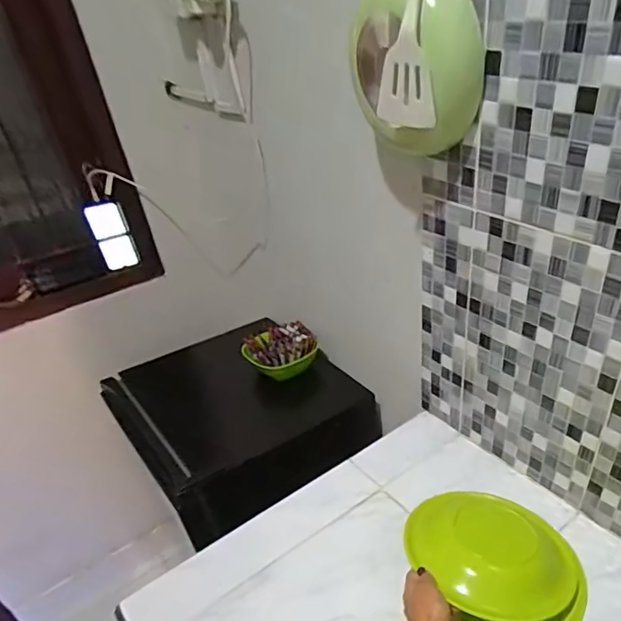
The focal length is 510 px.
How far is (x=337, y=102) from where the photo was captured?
1.341 meters

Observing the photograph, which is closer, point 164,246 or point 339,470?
point 339,470

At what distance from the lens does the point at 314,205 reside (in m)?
1.445

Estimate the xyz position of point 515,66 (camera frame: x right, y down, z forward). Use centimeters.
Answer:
(22.6, -25.6, 58.3)

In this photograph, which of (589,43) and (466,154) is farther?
(466,154)

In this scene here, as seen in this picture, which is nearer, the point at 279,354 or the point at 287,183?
the point at 279,354

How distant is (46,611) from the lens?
65.89 inches

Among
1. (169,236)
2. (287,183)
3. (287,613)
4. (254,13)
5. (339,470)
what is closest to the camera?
(287,613)

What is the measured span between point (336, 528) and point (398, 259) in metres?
0.915

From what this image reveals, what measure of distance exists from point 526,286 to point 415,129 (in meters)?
0.239

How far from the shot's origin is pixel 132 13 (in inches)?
53.45

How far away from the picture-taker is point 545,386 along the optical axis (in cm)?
67.2

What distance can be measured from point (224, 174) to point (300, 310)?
0.428 meters

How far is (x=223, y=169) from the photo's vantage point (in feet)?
5.176

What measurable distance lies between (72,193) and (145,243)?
257mm

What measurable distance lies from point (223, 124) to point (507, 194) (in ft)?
3.366

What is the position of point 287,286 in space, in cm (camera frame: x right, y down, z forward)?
(-4.8, -5.1, 146.4)

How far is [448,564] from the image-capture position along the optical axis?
1.876ft

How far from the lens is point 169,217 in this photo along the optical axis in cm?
154.4

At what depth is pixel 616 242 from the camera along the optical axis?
1.741ft

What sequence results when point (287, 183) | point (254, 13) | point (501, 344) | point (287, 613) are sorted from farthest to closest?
point (287, 183), point (254, 13), point (501, 344), point (287, 613)

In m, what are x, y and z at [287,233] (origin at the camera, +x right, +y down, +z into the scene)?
(-0.043, -0.181, 1.420)

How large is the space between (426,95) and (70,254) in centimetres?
108.1
